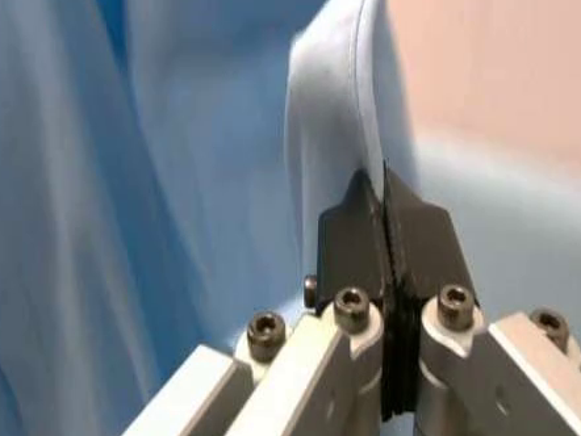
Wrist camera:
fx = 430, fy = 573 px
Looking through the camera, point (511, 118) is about 58.2 cm away.
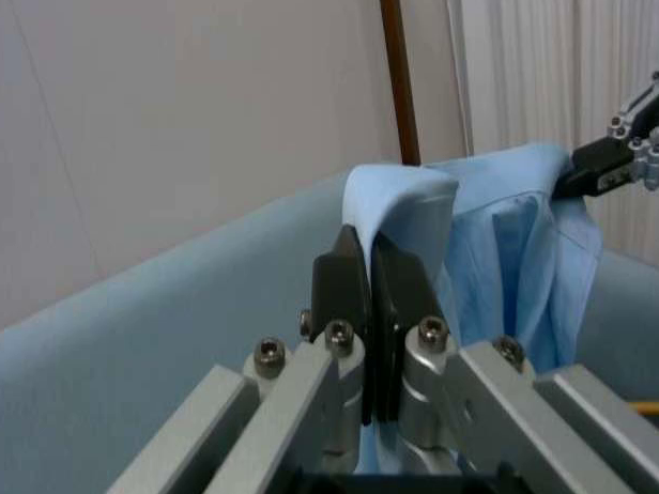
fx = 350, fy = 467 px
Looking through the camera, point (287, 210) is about 33.9 cm away.
